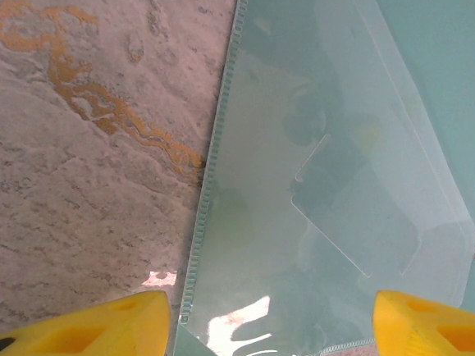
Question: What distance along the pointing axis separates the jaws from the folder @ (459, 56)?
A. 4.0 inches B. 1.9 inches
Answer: A

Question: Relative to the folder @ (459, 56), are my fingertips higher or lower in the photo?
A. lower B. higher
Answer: A

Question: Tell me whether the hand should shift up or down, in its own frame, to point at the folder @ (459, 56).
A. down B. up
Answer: B

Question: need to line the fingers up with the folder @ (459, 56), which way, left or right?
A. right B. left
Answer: A

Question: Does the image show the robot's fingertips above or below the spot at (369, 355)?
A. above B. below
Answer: A

